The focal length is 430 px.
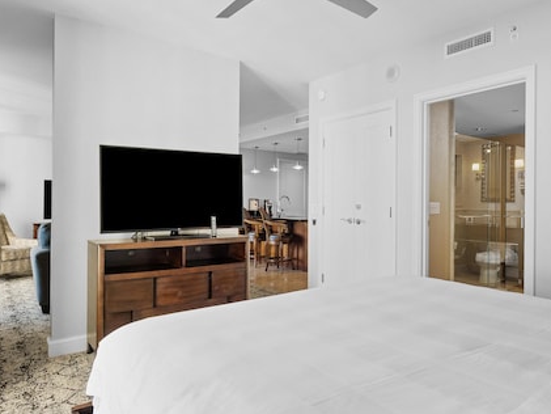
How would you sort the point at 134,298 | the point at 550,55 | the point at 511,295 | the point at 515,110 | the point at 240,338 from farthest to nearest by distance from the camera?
the point at 515,110
the point at 134,298
the point at 550,55
the point at 511,295
the point at 240,338

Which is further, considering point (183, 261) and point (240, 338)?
point (183, 261)

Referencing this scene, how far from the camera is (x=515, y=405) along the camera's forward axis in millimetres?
857

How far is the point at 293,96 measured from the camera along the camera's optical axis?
6.03m

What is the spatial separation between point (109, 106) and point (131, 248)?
1.25 m

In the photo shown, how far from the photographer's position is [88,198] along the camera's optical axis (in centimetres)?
375

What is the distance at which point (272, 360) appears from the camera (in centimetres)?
116

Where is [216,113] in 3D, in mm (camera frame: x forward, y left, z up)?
(4366, 565, 920)

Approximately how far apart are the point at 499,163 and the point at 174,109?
5006mm

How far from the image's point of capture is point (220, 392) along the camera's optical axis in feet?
3.22

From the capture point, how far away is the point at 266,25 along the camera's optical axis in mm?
3704

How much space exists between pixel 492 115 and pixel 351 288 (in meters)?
5.17

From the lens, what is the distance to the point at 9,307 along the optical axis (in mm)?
5040

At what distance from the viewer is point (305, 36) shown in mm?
3888

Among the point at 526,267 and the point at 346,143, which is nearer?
the point at 526,267

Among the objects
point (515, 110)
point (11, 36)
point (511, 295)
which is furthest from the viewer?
point (515, 110)

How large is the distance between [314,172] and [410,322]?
3.71 m

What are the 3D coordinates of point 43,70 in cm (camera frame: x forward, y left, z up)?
(525, 261, 155)

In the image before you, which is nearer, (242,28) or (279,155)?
(242,28)

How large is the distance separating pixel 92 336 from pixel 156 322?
2217 mm

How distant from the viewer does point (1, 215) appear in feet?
23.9

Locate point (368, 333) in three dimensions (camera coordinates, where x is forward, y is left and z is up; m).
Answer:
(1.40, -0.31, -0.42)

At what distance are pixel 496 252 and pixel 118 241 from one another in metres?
4.89
